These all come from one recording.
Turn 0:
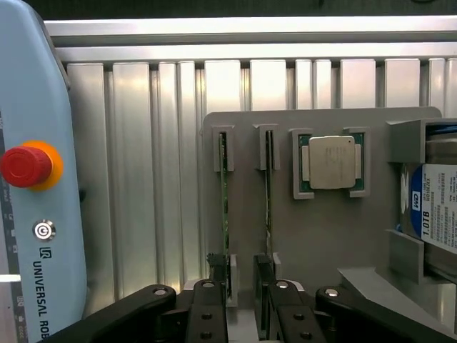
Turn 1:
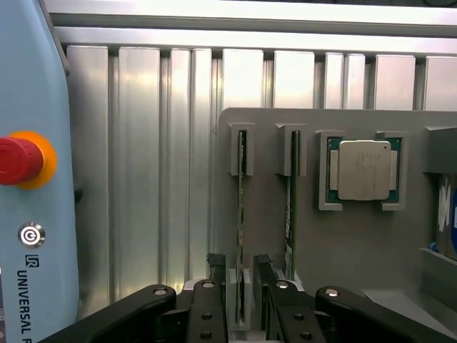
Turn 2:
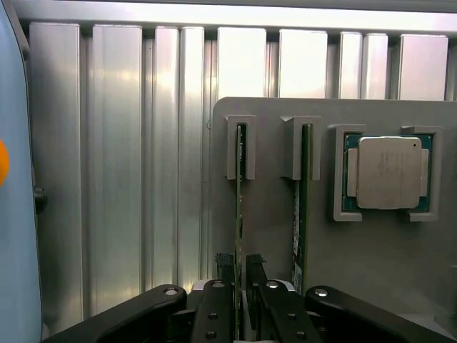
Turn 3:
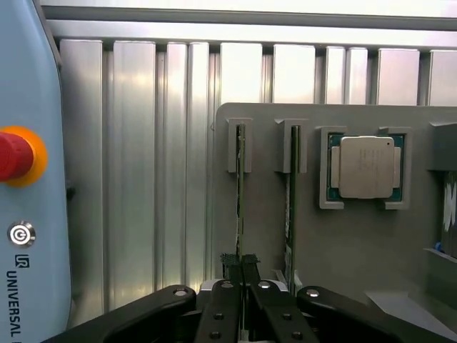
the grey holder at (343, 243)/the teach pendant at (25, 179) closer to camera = teach pendant
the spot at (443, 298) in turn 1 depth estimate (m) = 0.200
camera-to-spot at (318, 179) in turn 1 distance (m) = 0.213
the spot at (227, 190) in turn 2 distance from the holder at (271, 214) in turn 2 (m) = 0.032
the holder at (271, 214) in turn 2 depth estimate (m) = 0.178
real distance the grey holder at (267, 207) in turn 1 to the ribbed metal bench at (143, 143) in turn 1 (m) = 0.108
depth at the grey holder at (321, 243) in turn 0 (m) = 0.247
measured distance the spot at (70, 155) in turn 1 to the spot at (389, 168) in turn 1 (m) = 0.224
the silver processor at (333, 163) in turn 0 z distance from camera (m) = 0.229
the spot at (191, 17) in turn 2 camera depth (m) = 0.178
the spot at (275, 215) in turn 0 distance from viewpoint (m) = 0.244
